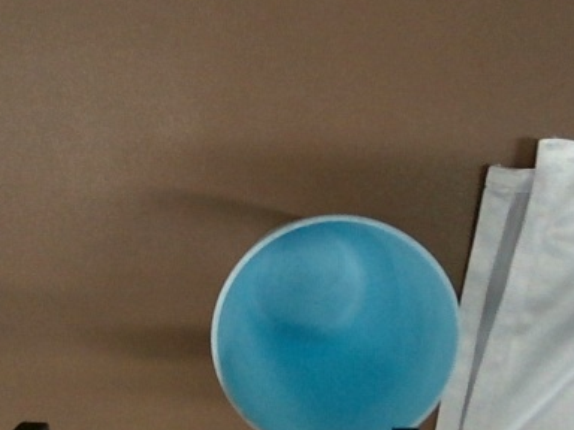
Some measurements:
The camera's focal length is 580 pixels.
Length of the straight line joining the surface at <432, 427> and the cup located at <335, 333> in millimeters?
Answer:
67 millimetres
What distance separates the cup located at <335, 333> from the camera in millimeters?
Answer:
259 millimetres
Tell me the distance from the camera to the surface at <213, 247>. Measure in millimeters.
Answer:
254 millimetres
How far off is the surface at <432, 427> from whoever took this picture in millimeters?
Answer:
271 millimetres
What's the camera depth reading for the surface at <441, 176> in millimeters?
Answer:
260 millimetres
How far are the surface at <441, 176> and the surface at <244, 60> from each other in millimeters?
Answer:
100 millimetres
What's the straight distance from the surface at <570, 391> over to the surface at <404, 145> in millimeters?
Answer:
140 millimetres
